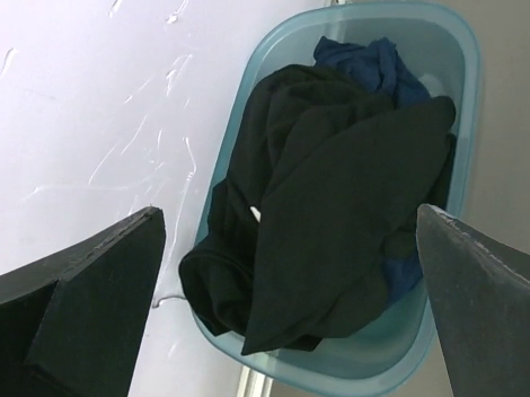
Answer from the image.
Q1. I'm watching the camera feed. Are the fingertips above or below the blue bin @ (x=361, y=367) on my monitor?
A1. Above

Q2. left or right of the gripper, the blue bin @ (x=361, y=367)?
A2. Right

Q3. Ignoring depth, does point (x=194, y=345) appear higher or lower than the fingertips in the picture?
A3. Lower

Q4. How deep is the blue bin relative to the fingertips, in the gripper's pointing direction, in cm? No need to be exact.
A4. Roughly 2 cm

